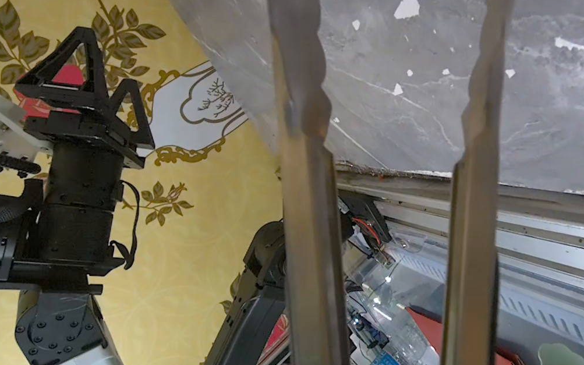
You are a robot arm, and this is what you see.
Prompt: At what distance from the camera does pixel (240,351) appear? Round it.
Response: about 54 cm

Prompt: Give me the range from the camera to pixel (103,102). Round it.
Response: about 43 cm

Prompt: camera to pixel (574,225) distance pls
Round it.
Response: about 21 cm

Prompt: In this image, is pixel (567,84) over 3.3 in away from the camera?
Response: yes

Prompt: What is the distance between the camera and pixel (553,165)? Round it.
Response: about 21 cm

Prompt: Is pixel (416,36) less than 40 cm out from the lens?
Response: yes

